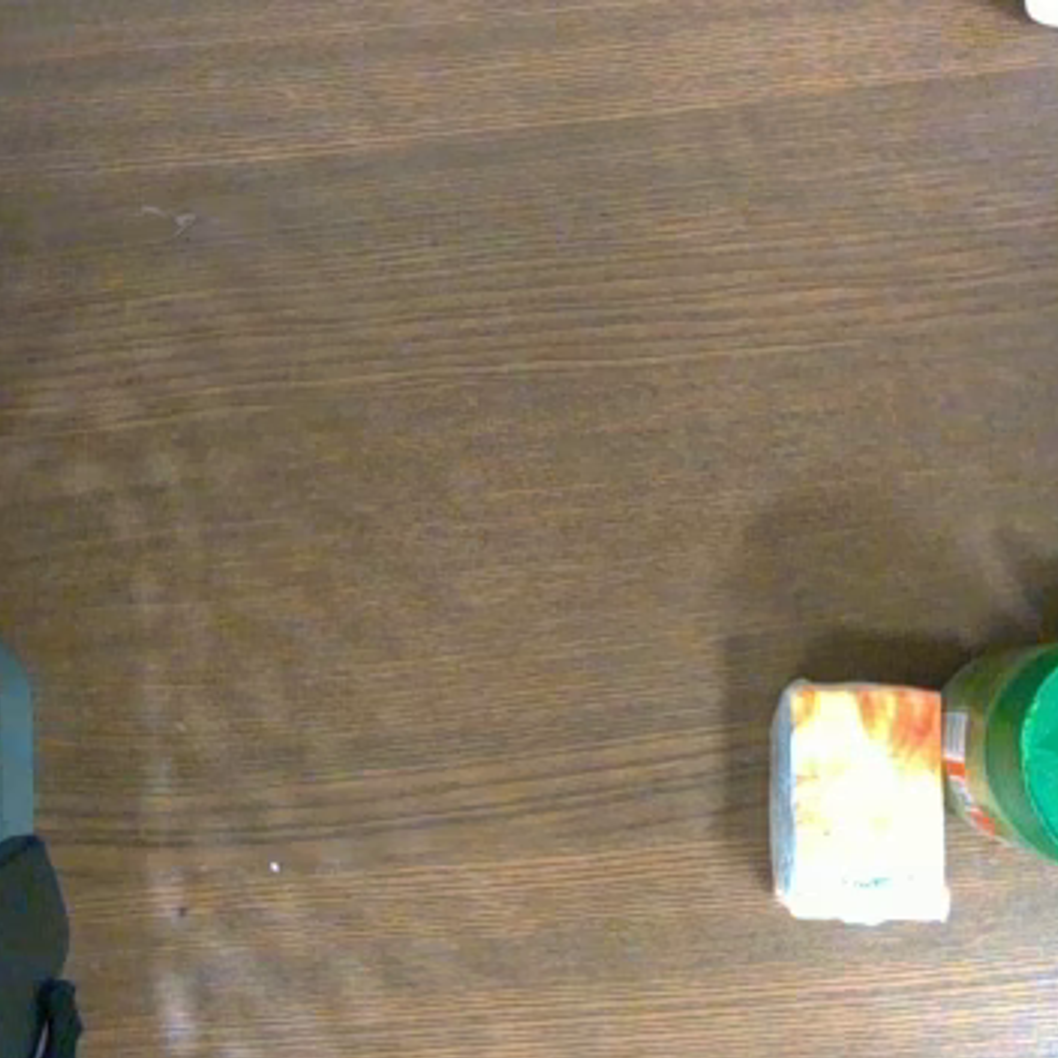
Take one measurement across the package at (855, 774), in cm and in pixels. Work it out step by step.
Actual size ≈ 7.6 cm
Edge pixels: (851, 687), (862, 924)
Size in the image = √((862 − 851)² + (924 − 687)²) = 237 px
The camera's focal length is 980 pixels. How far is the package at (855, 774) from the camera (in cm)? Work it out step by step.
Distance from the camera = focal length × actual size / size in the image = 980 × 7.6 / 237 = 31.4 cm
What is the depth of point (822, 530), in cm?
36.3
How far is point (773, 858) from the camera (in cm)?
33.7
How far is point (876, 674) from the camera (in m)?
0.354
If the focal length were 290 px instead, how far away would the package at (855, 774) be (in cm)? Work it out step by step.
Distance from the camera = focal length × actual size / size in the image = 290 × 7.6 / 237 = 9.3 cm
